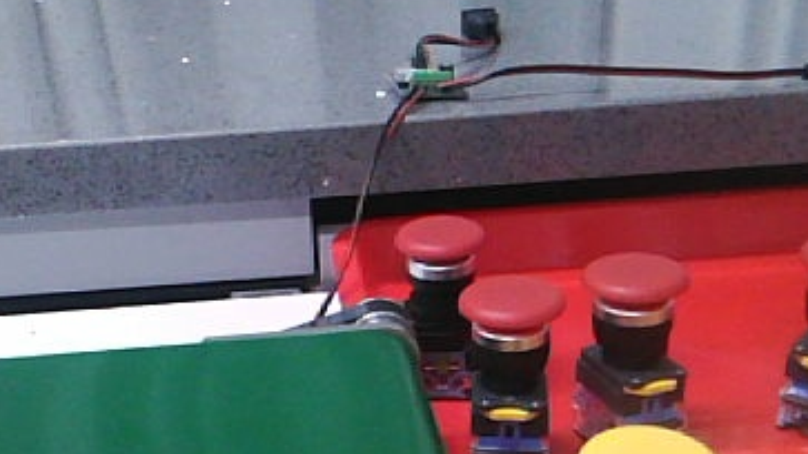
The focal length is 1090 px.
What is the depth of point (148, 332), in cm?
57.5
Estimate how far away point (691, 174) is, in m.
0.578
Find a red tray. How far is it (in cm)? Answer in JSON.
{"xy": [740, 239], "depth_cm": 58.7}
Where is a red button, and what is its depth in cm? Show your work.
Location: (517, 306)
Edge pixels: (459, 306), (564, 306)
Span in pixels = 564 - 459 = 105 px
True span: about 3.7 cm
Depth = focal length * true span / span in pixels = 1090 * 3.7 / 105 = 38.4 cm
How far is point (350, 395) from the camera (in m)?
0.364
